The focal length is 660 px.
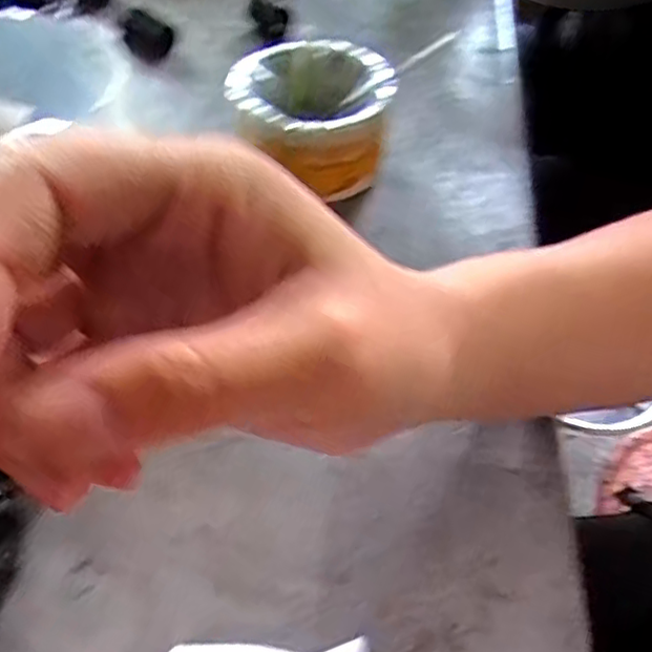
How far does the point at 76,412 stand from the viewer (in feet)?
0.378

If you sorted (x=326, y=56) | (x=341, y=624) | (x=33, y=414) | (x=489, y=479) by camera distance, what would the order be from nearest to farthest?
(x=33, y=414), (x=341, y=624), (x=489, y=479), (x=326, y=56)

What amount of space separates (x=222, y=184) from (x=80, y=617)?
177 millimetres

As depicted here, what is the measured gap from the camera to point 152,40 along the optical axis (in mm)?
444

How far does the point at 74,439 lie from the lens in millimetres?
116

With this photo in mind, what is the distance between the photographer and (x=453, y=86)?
1.436ft

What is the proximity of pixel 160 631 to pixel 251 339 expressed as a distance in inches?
6.24

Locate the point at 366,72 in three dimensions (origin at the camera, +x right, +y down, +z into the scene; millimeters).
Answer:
(23, -142, 371)

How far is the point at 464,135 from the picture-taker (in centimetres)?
41.2

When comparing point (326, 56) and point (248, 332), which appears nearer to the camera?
point (248, 332)

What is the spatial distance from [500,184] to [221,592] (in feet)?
0.839

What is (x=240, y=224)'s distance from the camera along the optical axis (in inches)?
5.31

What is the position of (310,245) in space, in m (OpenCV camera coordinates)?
(-0.003, -0.017, 0.139)

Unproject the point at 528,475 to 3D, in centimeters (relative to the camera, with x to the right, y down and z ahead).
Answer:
(8.4, 6.1, 27.2)

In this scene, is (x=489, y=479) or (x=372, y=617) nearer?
(x=372, y=617)

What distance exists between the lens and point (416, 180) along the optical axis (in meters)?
0.377

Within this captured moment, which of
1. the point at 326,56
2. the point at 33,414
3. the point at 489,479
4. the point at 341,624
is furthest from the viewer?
the point at 326,56

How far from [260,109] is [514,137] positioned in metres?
0.168

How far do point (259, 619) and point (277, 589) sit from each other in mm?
12

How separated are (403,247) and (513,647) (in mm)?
204

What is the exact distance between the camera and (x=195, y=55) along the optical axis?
455mm

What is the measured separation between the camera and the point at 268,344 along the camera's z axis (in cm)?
12.2
